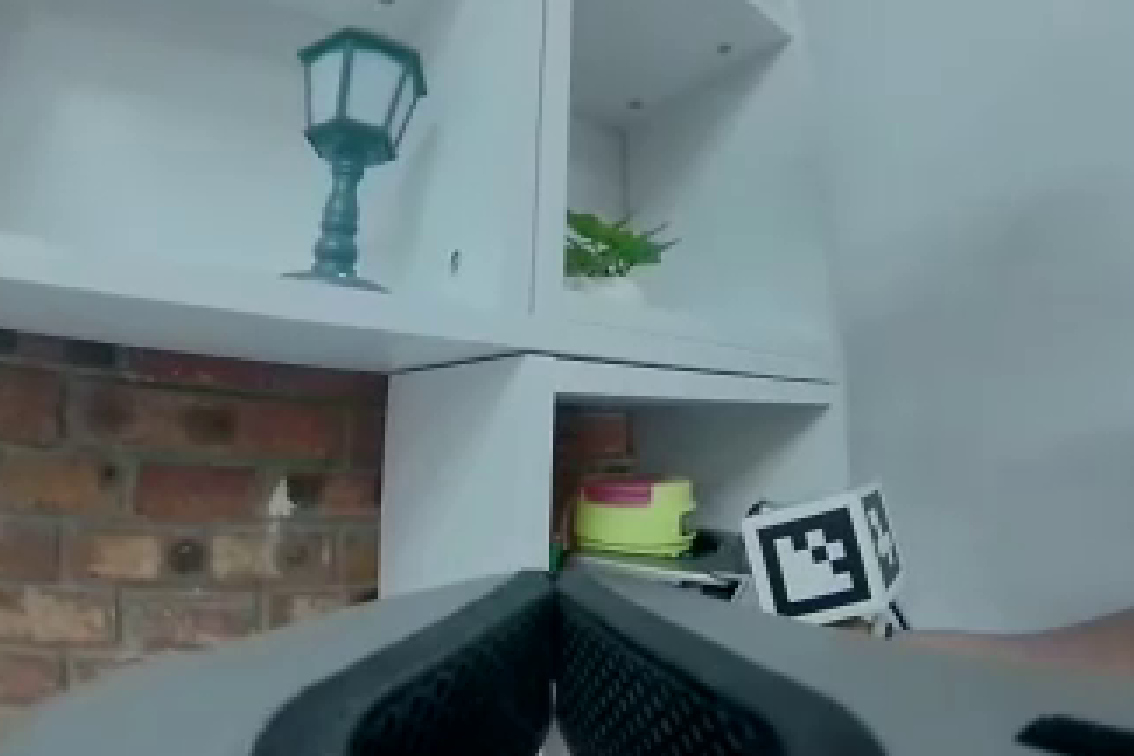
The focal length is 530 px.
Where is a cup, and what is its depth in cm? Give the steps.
Position in the image: (635, 516)
Opposite edges: (576, 512), (691, 519)
Apparent size = sqrt((691 - 576)**2 + (519 - 512)**2) = 115 px
Physical size ~ 7.6 cm
Distance = focal length * physical size / apparent size = 530 * 7.6 / 115 = 35.0 cm
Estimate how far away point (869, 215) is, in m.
0.571
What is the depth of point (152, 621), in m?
0.352
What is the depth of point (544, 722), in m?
0.099
